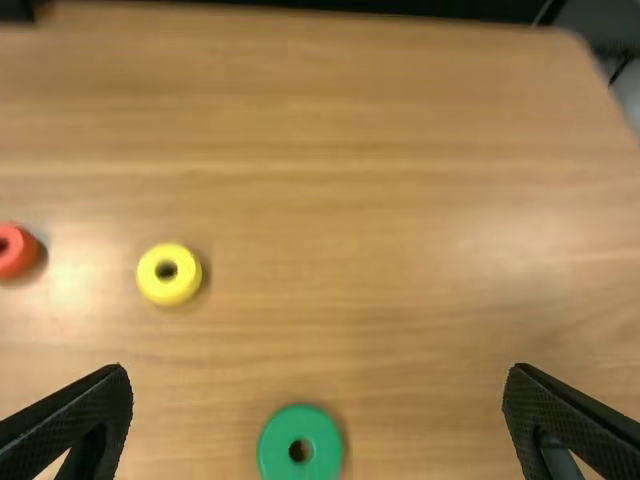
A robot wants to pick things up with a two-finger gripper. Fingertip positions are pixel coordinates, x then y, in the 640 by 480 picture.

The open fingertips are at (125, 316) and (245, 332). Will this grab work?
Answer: No

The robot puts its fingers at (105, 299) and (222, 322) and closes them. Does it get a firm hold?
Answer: No

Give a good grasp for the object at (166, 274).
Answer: [[132, 301], [210, 256]]

